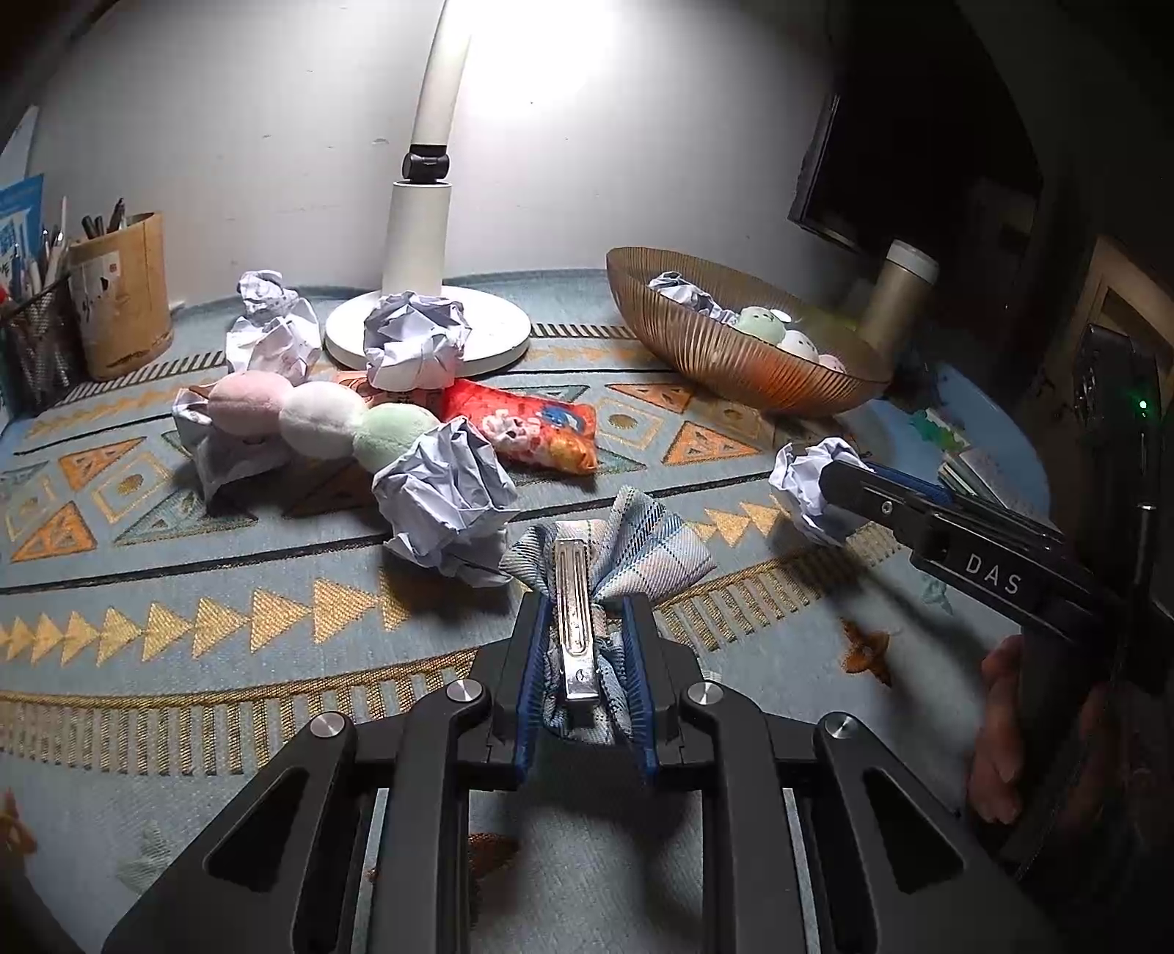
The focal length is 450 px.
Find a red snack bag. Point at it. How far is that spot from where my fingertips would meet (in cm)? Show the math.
Where the fingertips would meet: pixel (580, 607), depth ≈ 13.1 cm
Red snack bag: pixel (544, 432), depth ≈ 21.8 cm
Forward = object depth - fingertip depth = 21.8 - 13.1 = 8.7 cm
Right of the fingertips ≈ -1.8 cm
Down from the fingertips ≈ -6.3 cm
Distance = √(forward² + right² + down²) = √(8.7² + (-1.8)² + (-6.3)²) = 10.9 cm
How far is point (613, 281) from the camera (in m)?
0.317
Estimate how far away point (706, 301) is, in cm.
31.6
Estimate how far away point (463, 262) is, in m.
0.384
